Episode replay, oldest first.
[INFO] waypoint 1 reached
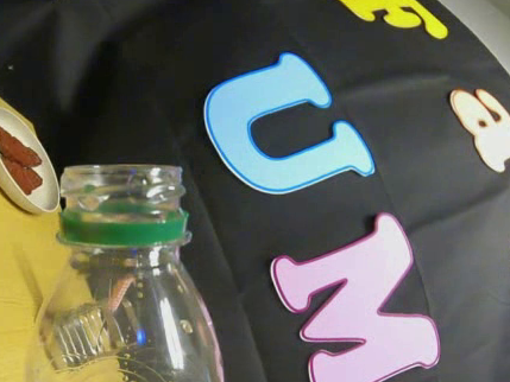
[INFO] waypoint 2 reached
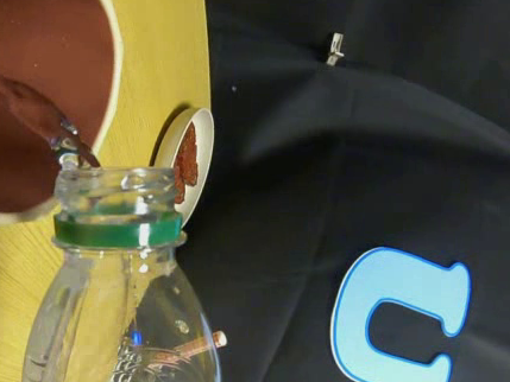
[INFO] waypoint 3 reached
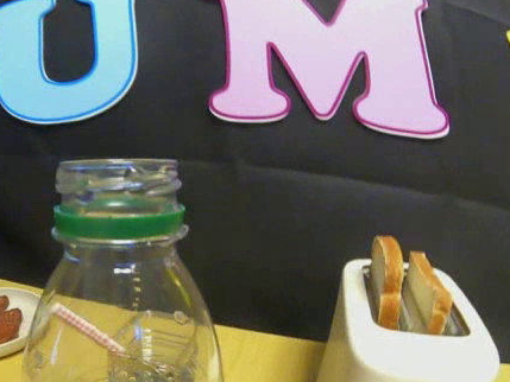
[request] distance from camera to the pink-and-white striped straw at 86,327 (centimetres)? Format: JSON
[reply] {"answer_cm": 7.4}
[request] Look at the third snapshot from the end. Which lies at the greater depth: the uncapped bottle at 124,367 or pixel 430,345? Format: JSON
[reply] {"answer": "pixel 430,345"}
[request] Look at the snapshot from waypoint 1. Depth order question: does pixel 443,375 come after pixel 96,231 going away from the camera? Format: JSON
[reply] {"answer": true}
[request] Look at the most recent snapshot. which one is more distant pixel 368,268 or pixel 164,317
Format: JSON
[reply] {"answer": "pixel 368,268"}
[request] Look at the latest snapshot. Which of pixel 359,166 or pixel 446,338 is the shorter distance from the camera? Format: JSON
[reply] {"answer": "pixel 446,338"}
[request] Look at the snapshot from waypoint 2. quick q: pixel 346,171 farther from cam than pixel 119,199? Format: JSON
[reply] {"answer": true}
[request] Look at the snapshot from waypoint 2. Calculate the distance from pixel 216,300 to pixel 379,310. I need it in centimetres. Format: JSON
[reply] {"answer_cm": 30.2}
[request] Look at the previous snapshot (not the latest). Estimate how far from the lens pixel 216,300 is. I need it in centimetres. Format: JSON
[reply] {"answer_cm": 63.6}
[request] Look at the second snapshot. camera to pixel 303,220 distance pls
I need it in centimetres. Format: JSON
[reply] {"answer_cm": 75.6}
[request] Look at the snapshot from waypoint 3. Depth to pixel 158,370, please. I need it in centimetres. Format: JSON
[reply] {"answer_cm": 7.7}
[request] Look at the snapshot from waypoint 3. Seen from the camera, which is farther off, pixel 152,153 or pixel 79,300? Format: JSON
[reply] {"answer": "pixel 152,153"}
